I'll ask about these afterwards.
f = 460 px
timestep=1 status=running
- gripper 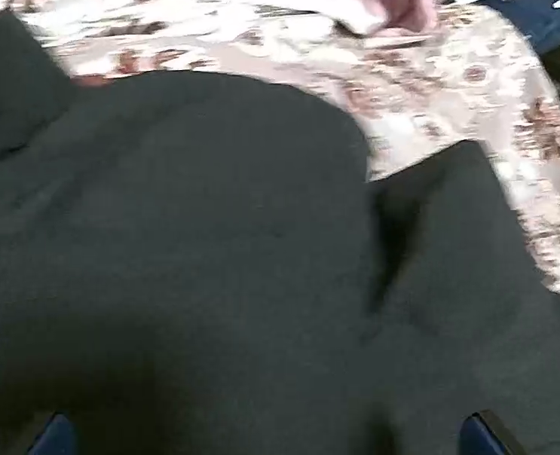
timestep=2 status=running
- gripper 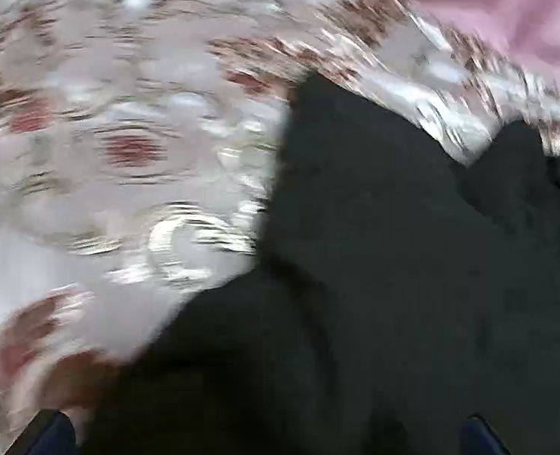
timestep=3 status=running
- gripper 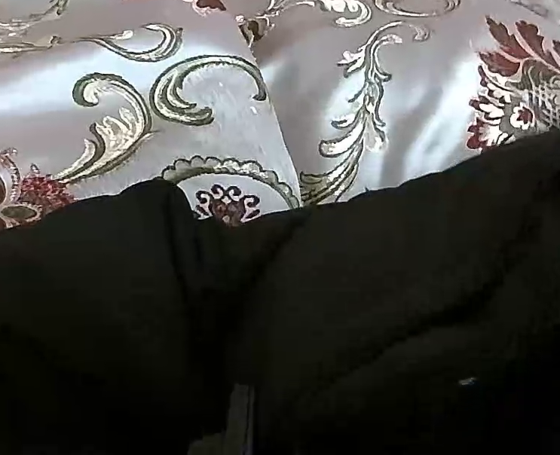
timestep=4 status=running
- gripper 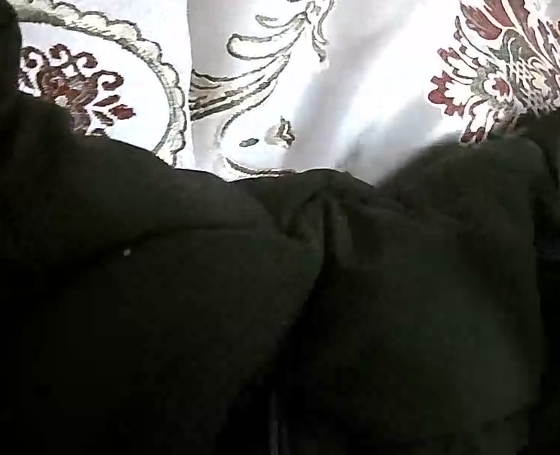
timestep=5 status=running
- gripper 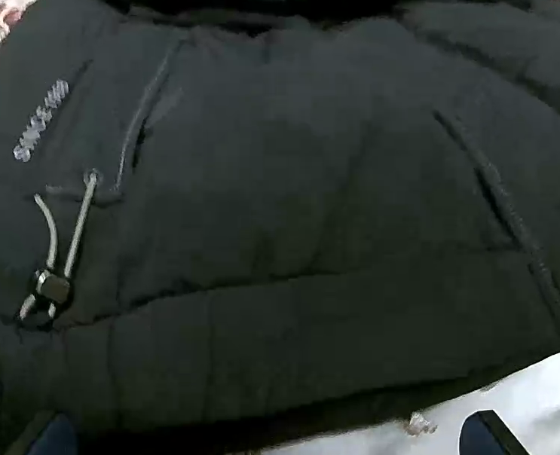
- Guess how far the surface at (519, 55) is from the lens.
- 10 in
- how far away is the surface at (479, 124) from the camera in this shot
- 8 in
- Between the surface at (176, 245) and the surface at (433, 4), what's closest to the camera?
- the surface at (176, 245)
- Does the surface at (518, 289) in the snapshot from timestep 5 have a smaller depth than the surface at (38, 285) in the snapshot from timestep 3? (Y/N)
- N
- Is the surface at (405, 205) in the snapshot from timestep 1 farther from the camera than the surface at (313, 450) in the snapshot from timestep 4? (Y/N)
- Y
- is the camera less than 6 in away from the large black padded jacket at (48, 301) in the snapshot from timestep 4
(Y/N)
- Y
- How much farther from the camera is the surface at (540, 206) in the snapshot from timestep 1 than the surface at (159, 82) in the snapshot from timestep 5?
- 15 in
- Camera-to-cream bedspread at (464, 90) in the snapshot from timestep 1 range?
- 32 in
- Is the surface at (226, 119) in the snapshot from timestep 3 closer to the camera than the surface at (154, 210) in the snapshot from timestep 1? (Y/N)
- N
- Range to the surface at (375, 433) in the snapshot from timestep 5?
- 6 in
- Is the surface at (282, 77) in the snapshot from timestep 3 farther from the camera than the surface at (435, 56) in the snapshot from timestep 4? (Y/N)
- Y
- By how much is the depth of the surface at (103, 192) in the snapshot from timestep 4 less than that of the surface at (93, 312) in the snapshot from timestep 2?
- 4 in
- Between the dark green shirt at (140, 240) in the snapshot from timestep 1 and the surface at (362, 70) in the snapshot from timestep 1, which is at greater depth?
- the surface at (362, 70) in the snapshot from timestep 1
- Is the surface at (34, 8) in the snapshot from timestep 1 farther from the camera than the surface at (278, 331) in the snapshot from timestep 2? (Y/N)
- Y
